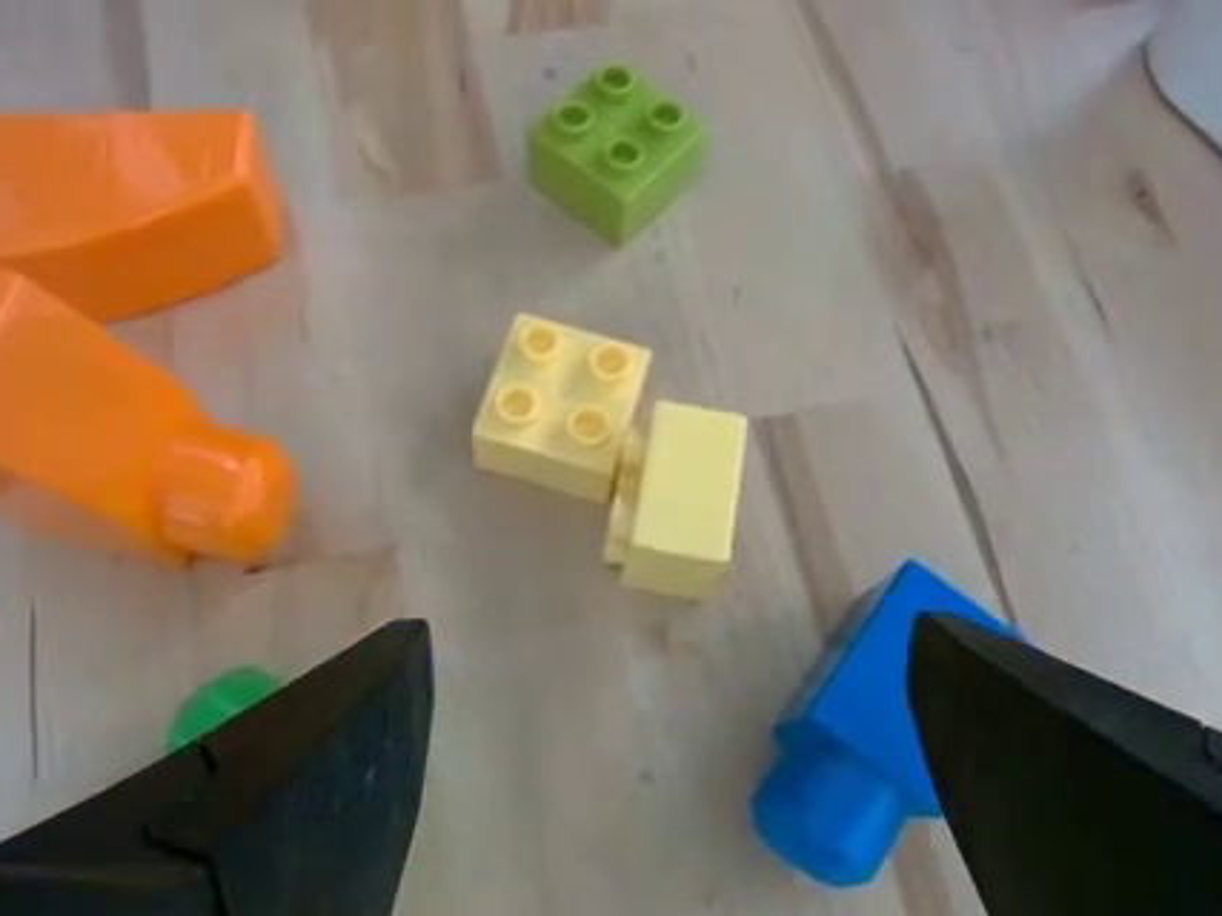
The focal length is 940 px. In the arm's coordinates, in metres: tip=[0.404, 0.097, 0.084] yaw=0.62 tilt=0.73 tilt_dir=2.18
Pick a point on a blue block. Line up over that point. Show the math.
Blue block: at (848, 785)
Going straight down, the gripper lands at: (655, 760)
Error right in the image: about 0.033 m
Error up in the image: about -0.007 m
Image right, in the arm's axes = (cos(yaw), sin(yaw)) = (cos(0.62), sin(0.62)) = (0.814, 0.581)
Image up, in the arm's axes = (-sin(yaw), cos(yaw)) = (-0.581, 0.814)
Move = error right * image right + error up * image up = 0.033 * (0.814, 0.581) + (-0.007) * (-0.581, 0.814) = (0.031, 0.013) m
Goal = tip + move = (0.404, 0.097) + (0.031, 0.013) = (0.435, 0.110) m
Distance to move = sqrt(0.031^2 + 0.013^2) = 0.034 m
Lined up before moving (within 0.02 m)? 0.034 >= 0.02, so no
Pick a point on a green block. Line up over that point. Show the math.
Green block: at (619, 141)
Going straight down, the gripper lands at: (655, 760)
Error right in the image: about -0.007 m
Error up in the image: about 0.140 m
Image right, in the arm's axes = (cos(yaw), sin(yaw)) = (cos(0.62), sin(0.62)) = (0.814, 0.581)
Image up, in the arm's axes = (-sin(yaw), cos(yaw)) = (-0.581, 0.814)
Move = error right * image right + error up * image up = -0.007 * (0.814, 0.581) + 0.140 * (-0.581, 0.814) = (-0.087, 0.110) m
Goal = tip + move = (0.404, 0.097) + (-0.087, 0.110) = (0.317, 0.207) m
Distance to move = sqrt((-0.087)^2 + 0.110^2) = 0.140 m
Lined up before moving (within 0.02 m)? 0.140 >= 0.02, so no
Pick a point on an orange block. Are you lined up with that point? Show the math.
Orange block: at (124, 204)
Going straight down, the gripper lands at: (655, 760)
Error right in the image: about -0.113 m
Error up in the image: about 0.110 m
Image right, in the arm's axes = (cos(yaw), sin(yaw)) = (cos(0.62), sin(0.62)) = (0.814, 0.581)
Image up, in the arm's axes = (-sin(yaw), cos(yaw)) = (-0.581, 0.814)
Move = error right * image right + error up * image up = -0.113 * (0.814, 0.581) + 0.110 * (-0.581, 0.814) = (-0.156, 0.024) m
Goal = tip + move = (0.404, 0.097) + (-0.156, 0.024) = (0.248, 0.121) m
Distance to move = sqrt((-0.156)^2 + 0.024^2) = 0.158 m
Lined up (within 0.02 m)? 0.158 >= 0.02, so no
